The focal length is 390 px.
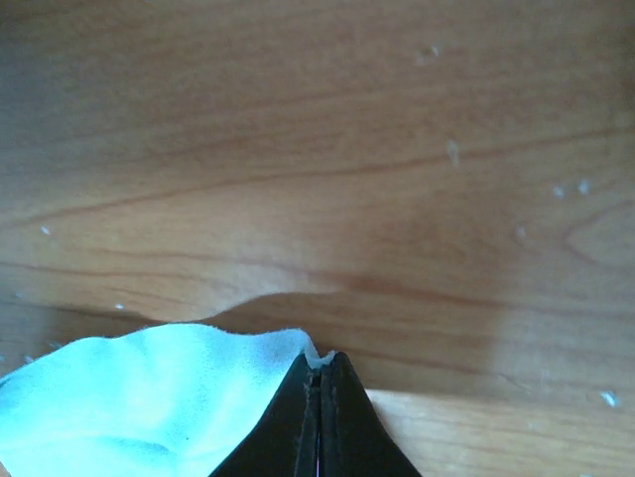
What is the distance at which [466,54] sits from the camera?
72 millimetres

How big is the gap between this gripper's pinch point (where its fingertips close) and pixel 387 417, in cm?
2.1

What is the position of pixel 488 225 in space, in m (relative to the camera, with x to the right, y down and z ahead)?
(0.035, -0.002, 0.079)

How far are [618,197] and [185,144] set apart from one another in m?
0.090

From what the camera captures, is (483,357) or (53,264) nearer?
(483,357)

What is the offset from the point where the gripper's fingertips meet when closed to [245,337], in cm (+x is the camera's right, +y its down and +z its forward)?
(-2.0, -0.7, 0.3)

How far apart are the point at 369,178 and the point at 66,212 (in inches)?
3.16

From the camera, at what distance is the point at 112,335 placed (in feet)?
0.365

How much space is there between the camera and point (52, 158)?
9.8 cm

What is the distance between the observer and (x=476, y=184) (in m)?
0.078

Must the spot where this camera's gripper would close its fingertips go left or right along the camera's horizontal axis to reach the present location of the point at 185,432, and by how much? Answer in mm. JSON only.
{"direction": "left", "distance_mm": 40}

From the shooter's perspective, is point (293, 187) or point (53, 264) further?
point (53, 264)

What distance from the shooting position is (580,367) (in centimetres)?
8.4

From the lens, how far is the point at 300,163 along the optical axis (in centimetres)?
8.5

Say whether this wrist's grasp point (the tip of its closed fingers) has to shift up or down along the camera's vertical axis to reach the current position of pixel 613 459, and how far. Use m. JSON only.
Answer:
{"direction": "down", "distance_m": 0.018}

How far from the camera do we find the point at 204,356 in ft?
0.337

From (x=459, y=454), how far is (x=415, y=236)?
0.059 metres

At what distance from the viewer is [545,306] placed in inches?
3.22

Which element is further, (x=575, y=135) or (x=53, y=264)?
(x=53, y=264)

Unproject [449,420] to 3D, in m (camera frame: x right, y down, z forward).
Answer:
(0.033, 0.045, 0.095)

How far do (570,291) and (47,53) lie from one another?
0.129 metres

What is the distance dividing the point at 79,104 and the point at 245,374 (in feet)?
0.256

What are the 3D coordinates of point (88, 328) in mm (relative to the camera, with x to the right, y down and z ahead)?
(-67, 27, 112)

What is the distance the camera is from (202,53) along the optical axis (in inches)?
3.24
